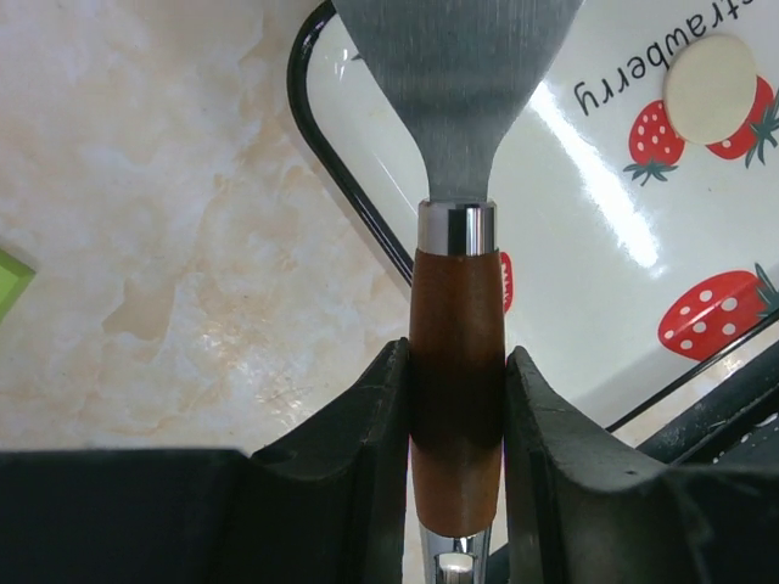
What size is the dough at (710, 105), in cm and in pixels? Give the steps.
Actual size: about 5.4 cm
Edges: (710, 37), (710, 144)
Size in the image = 144 - 37 = 107 px
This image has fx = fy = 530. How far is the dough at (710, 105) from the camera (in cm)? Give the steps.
Depth = focal length * actual size / size in the image = 530 * 5.4 / 107 = 26.7 cm
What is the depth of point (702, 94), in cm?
27.6
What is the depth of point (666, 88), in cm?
27.3
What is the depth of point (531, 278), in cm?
28.8
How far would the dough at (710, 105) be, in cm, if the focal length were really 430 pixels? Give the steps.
Depth = focal length * actual size / size in the image = 430 * 5.4 / 107 = 21.7 cm
